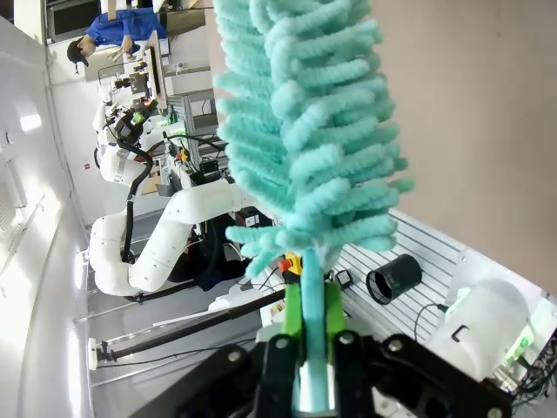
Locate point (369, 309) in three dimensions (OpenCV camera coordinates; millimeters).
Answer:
(272, 254, 819)

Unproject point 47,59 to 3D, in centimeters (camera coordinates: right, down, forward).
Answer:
(-383.1, -270.2, 395.4)

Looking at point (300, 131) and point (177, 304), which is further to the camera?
point (177, 304)

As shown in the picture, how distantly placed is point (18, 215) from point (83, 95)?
3.08 meters

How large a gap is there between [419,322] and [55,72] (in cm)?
600.3

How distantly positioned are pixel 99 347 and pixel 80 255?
4.70 meters

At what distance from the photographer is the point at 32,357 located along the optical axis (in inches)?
73.68

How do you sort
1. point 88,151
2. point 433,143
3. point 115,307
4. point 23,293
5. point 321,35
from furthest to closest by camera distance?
1. point 88,151
2. point 115,307
3. point 23,293
4. point 433,143
5. point 321,35

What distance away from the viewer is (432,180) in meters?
0.38

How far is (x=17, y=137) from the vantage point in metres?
2.72

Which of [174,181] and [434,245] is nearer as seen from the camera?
[434,245]

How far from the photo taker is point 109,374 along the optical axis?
8.563 ft

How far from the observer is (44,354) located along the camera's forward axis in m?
2.09

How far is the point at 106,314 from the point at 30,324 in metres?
1.40

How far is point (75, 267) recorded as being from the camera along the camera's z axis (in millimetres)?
3951

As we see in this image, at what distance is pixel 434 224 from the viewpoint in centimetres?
39.8

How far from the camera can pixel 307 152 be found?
10.8 cm

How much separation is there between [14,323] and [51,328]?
774 millimetres

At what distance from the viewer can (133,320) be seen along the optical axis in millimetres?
3343

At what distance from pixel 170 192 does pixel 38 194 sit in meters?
1.96

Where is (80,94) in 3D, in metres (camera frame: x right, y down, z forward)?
(-3.322, -2.142, 4.537)

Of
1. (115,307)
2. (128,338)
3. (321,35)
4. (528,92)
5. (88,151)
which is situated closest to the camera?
(321,35)

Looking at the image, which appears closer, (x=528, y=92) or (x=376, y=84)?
(x=376, y=84)
